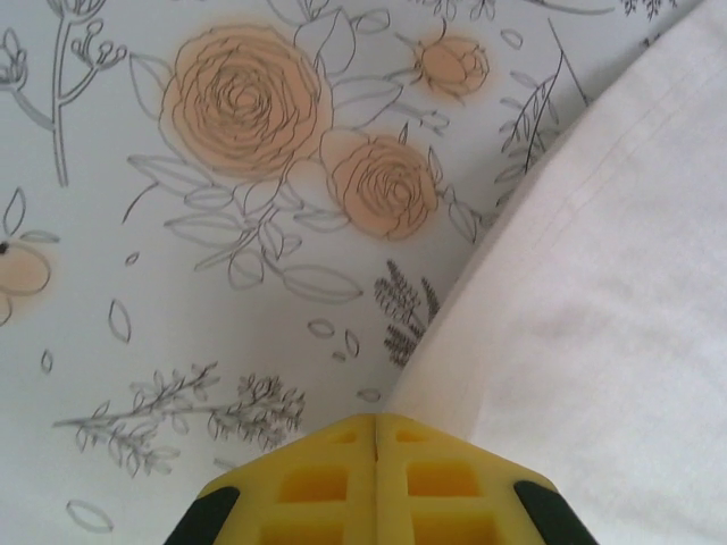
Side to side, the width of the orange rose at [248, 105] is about 39 mm.
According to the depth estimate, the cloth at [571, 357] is 126 mm from the camera.
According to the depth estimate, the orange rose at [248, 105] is 110 mm from the camera.
